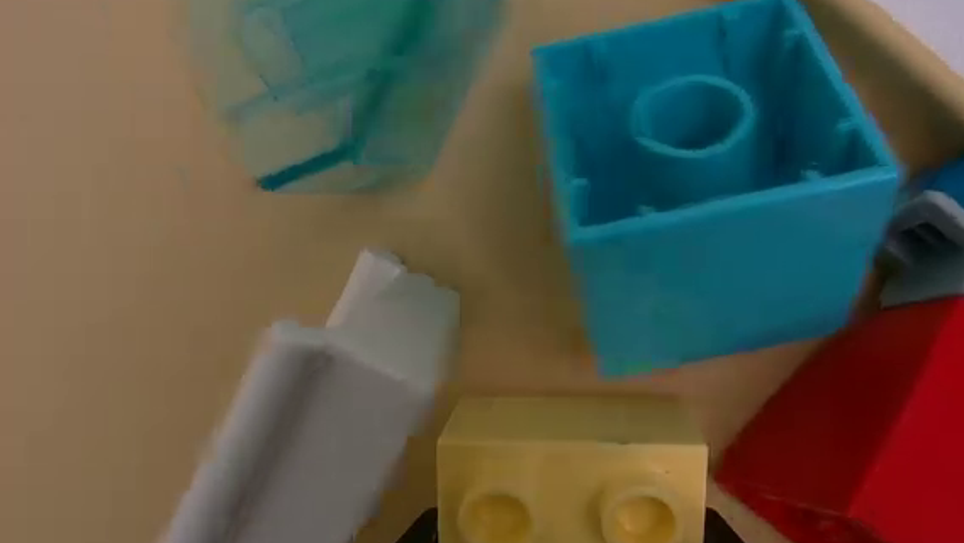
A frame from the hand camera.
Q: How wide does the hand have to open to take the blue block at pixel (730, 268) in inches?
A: Approx. 1.3 inches
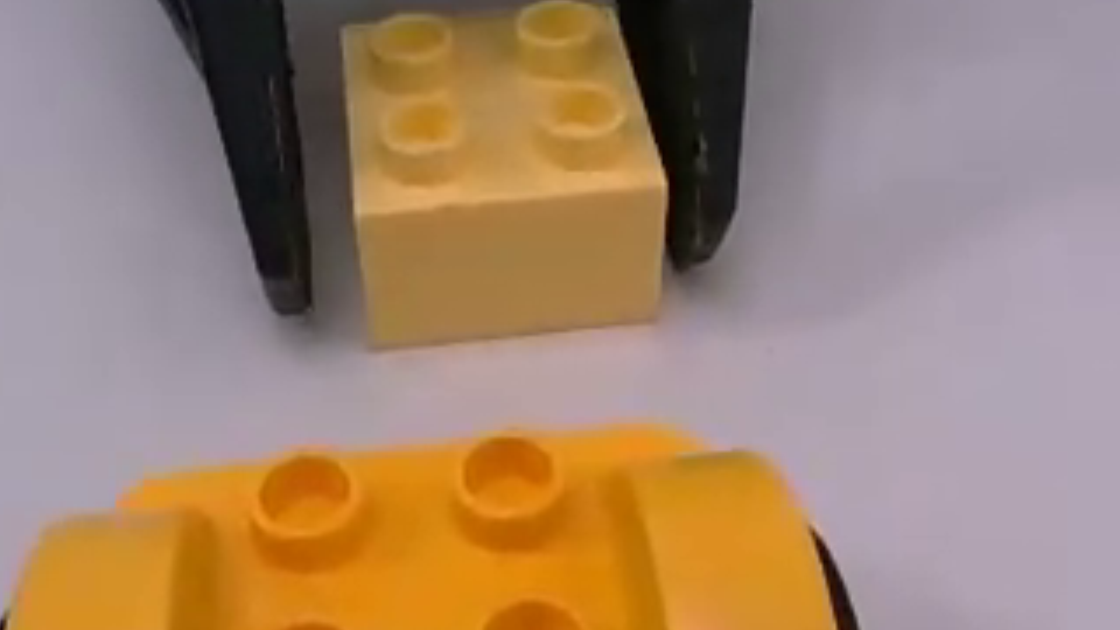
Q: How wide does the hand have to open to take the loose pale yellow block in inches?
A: Approx. 1.2 inches
